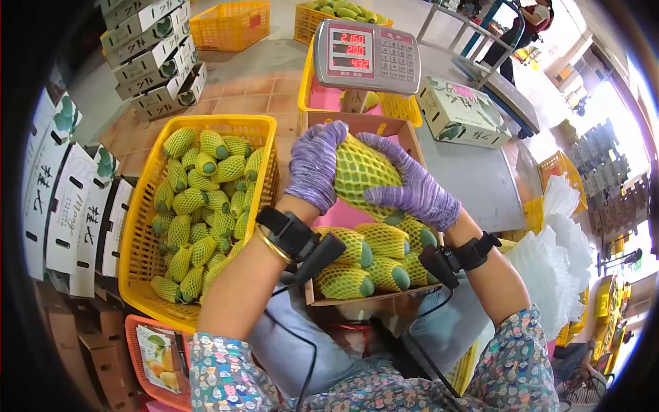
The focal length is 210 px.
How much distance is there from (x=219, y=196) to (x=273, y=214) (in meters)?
0.490

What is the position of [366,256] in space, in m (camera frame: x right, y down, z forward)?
(0.038, 0.088, 0.368)

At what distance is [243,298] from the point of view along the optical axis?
17.4 centimetres

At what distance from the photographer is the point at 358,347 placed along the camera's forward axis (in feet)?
1.541

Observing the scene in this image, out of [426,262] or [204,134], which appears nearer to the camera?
[426,262]

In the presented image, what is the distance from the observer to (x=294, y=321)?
0.296m

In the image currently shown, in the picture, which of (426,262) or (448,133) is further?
(448,133)

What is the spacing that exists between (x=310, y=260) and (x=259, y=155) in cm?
45.2

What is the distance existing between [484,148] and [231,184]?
113.0 cm

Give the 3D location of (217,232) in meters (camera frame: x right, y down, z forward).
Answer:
(-0.421, 0.082, 0.604)

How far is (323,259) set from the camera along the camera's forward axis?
0.232 m

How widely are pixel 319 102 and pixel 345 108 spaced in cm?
49.7

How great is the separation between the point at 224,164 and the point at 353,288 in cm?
49.0

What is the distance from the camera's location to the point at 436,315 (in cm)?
39.8

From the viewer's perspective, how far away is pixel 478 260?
209mm

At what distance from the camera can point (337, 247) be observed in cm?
23.4

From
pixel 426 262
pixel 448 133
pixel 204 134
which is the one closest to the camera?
pixel 426 262

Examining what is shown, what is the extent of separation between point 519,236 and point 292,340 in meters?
1.140

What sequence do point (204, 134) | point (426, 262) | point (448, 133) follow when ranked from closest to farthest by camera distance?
point (426, 262)
point (204, 134)
point (448, 133)

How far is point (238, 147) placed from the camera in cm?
57.6

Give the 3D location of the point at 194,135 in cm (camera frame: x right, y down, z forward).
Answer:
(-48.8, -23.4, 53.0)

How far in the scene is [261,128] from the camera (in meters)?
0.600

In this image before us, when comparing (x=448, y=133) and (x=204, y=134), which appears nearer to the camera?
(x=204, y=134)
